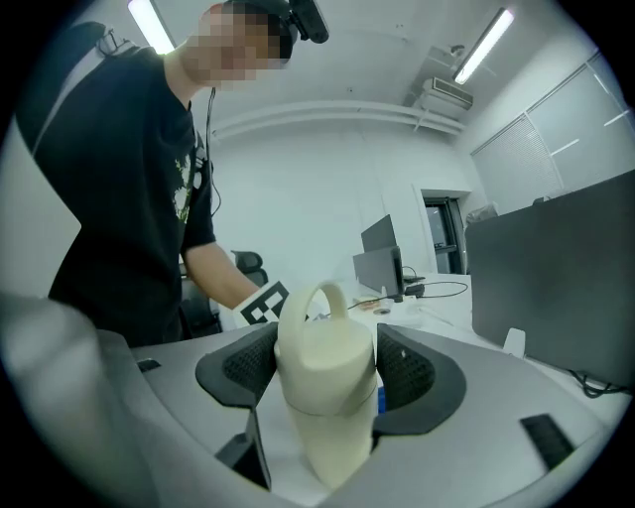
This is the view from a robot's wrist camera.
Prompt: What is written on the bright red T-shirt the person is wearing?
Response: The person's T-shirt is black, not bright red.

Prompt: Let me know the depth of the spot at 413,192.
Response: 5.9 feet

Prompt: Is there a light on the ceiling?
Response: Yes, there is.

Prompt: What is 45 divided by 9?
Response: 45 divided by 9 is 5.

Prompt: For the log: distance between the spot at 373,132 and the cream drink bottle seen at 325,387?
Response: 9.2 feet

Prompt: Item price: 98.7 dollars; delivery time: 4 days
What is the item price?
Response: The item price is 98.7 dollars.

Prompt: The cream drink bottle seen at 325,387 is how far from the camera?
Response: 0.2 feet

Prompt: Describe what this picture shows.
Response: A gripper's two dark jaws are around a pale bottle with a loop handle, while a person in a black T-shirt stands at the left of a white-walled room with monitors.

